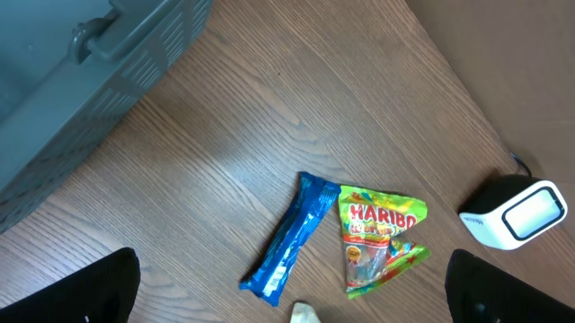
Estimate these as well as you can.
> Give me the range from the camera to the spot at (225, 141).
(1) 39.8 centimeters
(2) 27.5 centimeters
(1) 39.8 centimeters
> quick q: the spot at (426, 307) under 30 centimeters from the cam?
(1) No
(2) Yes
(1) No
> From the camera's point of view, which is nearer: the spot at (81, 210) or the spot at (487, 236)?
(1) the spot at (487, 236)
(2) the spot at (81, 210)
(2) the spot at (81, 210)
